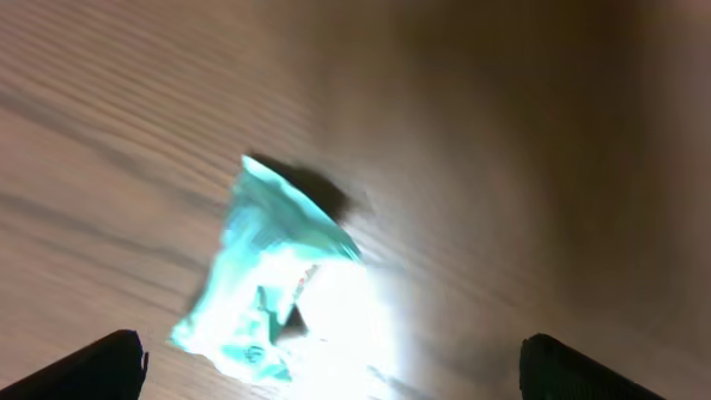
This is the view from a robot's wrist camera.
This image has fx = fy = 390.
Query: Sighting down the gripper, is the teal plastic packet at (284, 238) within 2 centimeters of that line? (Y/N)
Result: N
Query: Would the teal plastic packet remain out ahead of the end effector after it moves 7.1 centimeters forward? (Y/N)
Result: Y
